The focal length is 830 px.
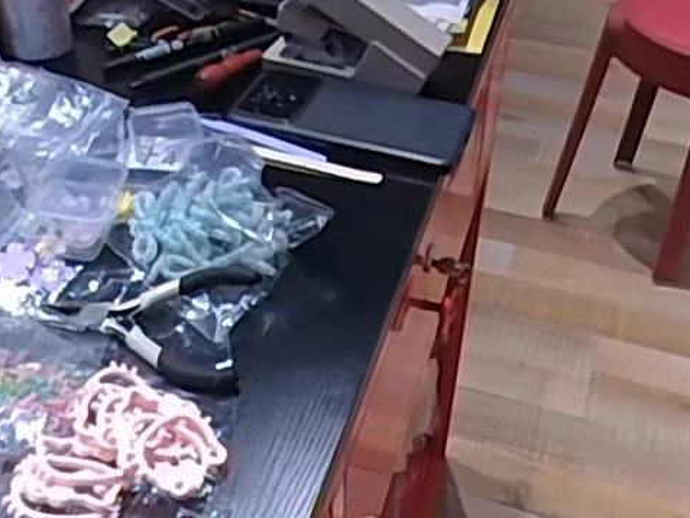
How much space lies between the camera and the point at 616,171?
5.574 feet

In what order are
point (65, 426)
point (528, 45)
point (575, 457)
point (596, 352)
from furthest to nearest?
1. point (528, 45)
2. point (596, 352)
3. point (575, 457)
4. point (65, 426)

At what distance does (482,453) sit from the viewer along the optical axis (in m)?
1.25

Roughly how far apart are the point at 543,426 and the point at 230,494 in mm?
1017

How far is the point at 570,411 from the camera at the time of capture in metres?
1.33

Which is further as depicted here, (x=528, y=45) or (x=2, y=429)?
(x=528, y=45)

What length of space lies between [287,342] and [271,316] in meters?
0.02

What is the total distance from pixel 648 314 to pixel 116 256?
119.4 cm

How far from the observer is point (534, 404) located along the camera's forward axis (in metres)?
1.34

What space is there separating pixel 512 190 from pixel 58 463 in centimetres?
158.3

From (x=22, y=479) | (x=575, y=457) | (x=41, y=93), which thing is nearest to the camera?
(x=22, y=479)

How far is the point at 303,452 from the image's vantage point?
1.235 ft

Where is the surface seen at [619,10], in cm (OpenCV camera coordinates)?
(42.7, -38.6, 130.9)

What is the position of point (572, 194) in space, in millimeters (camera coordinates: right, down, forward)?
(477, -135, 1766)

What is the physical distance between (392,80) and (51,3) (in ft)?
0.86

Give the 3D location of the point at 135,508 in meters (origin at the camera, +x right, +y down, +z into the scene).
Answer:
(-0.087, 0.104, 0.345)

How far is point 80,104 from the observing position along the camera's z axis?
53.2 cm

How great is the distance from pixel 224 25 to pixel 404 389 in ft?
2.55

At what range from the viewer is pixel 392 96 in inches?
22.61

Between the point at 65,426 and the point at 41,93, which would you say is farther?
the point at 41,93

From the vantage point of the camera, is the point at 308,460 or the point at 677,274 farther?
the point at 677,274

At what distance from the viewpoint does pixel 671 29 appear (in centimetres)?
126.1

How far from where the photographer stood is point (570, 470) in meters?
1.22
